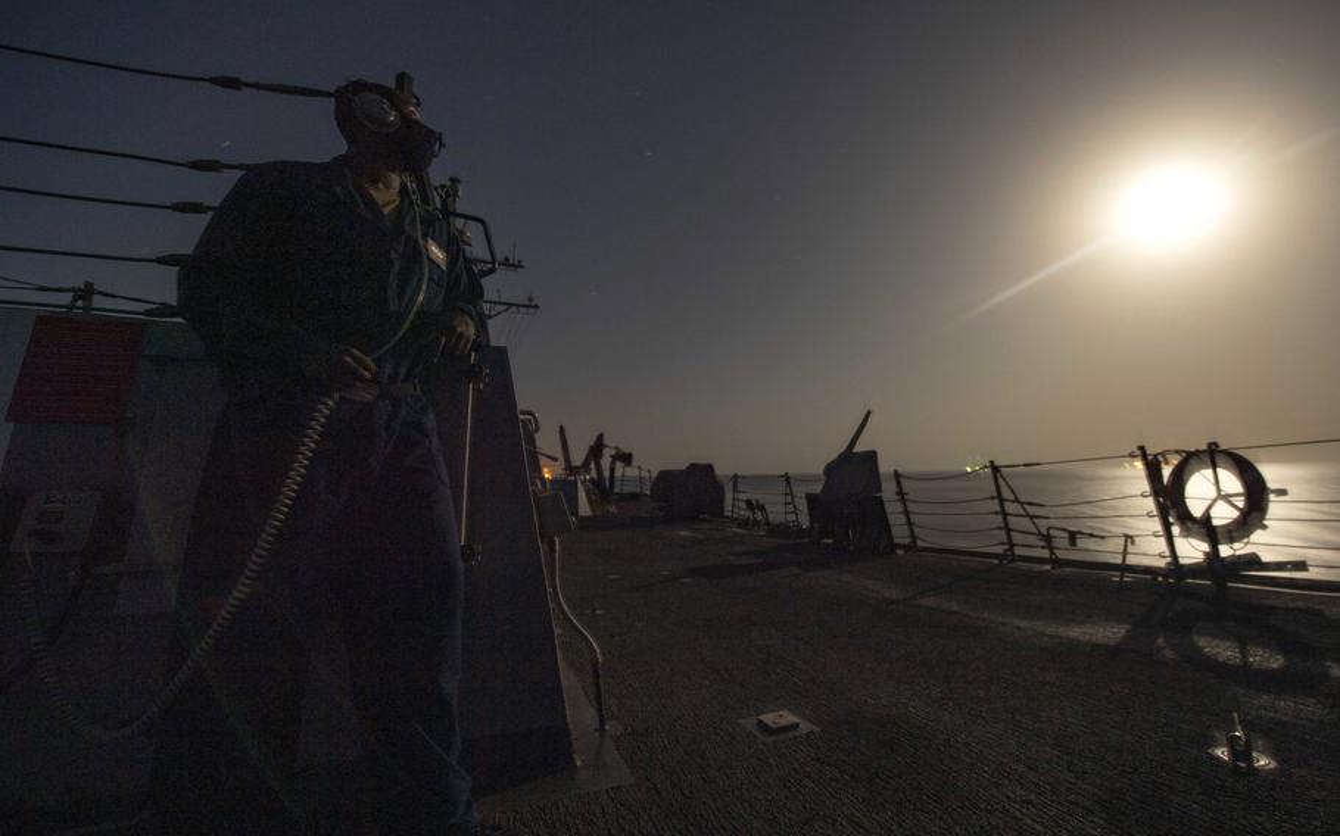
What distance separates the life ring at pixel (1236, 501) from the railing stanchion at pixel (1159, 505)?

approx. 0.43 m

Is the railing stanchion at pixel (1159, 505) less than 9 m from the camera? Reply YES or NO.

YES

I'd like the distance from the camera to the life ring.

approx. 4.18 m

